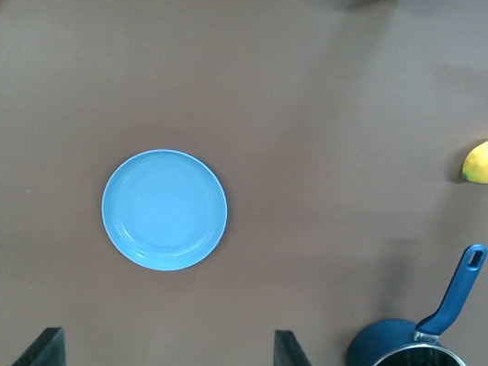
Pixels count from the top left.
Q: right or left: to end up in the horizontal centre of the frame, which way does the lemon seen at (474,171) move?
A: left
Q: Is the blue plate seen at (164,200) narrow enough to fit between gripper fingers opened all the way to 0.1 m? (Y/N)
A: N
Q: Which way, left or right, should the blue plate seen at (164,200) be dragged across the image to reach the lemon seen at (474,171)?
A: right
